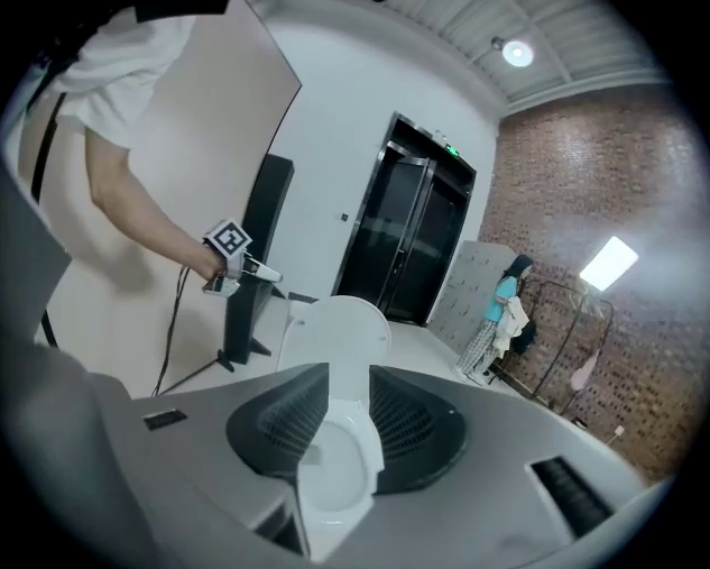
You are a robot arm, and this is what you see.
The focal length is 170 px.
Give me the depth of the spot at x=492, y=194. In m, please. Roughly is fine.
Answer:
It's 2.62 m away.
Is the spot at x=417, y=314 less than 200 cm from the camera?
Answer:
No
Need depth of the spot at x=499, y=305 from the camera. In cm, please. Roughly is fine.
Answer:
About 149 cm.
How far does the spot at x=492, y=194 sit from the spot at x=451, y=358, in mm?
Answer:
About 3207 mm.
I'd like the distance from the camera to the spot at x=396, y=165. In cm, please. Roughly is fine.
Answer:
228 cm or so.
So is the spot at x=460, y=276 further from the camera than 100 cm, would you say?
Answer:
Yes
